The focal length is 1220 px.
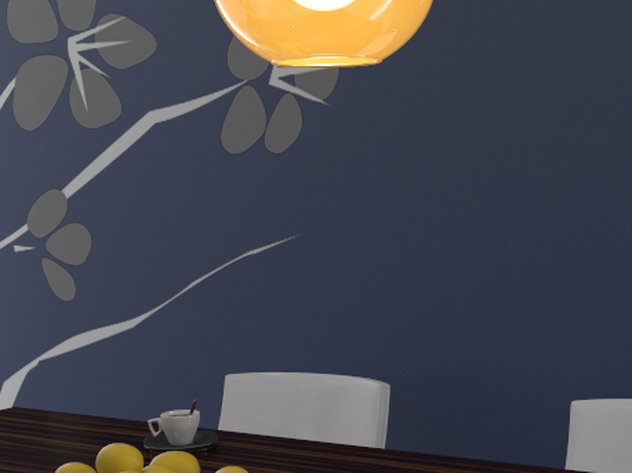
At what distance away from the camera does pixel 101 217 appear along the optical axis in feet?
14.6

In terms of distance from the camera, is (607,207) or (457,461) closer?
(457,461)

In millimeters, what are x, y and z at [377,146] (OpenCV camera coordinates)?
(186, -272, 3702)

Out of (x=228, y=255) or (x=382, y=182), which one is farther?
(x=228, y=255)

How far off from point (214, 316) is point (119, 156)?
0.69 metres

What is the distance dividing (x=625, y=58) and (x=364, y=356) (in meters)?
1.22

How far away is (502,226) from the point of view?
11.3 feet

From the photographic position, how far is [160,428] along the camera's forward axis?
2676 mm

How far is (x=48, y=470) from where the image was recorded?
2.53 m

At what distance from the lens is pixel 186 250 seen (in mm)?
4197

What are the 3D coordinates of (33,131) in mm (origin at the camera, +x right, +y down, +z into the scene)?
(-1039, -392, 4631)

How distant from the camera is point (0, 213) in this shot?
15.6 feet

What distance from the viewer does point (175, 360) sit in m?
4.25

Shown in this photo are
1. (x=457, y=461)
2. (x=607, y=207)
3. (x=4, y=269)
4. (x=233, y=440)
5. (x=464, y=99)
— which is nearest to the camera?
(x=457, y=461)

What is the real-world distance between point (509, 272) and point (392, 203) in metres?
0.44

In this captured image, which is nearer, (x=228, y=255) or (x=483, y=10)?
(x=483, y=10)

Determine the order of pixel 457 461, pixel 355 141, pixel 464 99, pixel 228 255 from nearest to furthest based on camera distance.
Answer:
1. pixel 457 461
2. pixel 464 99
3. pixel 355 141
4. pixel 228 255

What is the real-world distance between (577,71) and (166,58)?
5.06ft

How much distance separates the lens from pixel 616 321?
3.26 meters

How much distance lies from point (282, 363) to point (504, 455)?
825mm

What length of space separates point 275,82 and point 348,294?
723mm

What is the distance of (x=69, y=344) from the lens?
4564 millimetres

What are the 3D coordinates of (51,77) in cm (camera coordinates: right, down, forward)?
(-96, -58, 456)
